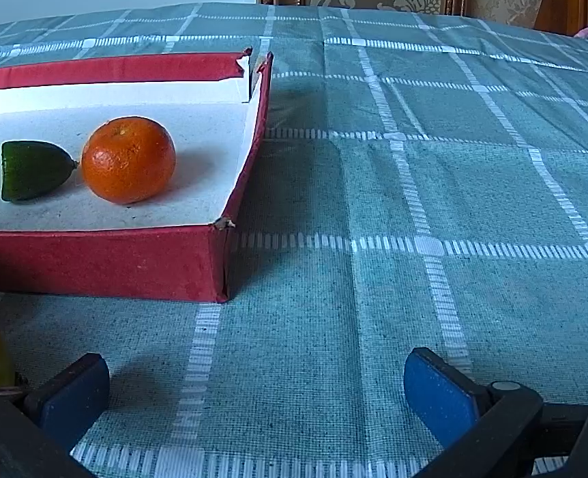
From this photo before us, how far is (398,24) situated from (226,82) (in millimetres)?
302

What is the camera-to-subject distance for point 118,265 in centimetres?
16.9

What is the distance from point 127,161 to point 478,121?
234 millimetres

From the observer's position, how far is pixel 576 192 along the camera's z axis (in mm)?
258

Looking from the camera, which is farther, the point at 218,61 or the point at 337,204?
the point at 218,61

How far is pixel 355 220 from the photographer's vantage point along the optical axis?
22.8cm

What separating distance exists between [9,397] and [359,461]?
3.73 inches

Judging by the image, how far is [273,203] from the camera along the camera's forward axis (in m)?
0.236

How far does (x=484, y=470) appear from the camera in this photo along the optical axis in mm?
65

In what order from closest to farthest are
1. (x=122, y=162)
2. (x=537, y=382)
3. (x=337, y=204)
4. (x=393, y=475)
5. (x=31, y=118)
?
(x=393, y=475), (x=537, y=382), (x=122, y=162), (x=337, y=204), (x=31, y=118)

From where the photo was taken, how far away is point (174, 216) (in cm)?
22.4

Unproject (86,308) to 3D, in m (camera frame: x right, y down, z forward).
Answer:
(-0.077, 0.026, 0.178)

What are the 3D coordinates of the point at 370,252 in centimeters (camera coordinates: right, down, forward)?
(3.2, 0.6, 20.9)

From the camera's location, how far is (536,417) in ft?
0.264

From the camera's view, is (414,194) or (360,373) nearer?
(360,373)

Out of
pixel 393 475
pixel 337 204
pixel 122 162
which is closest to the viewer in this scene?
pixel 393 475

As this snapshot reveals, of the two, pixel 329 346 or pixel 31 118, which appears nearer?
pixel 329 346

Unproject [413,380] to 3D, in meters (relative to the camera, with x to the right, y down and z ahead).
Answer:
(0.034, 0.040, 0.138)

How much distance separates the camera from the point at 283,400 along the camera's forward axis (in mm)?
151

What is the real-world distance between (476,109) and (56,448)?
34.6cm

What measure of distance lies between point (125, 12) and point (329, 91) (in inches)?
14.36

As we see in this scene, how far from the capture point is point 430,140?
11.60 inches

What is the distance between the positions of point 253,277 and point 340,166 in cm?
9.7
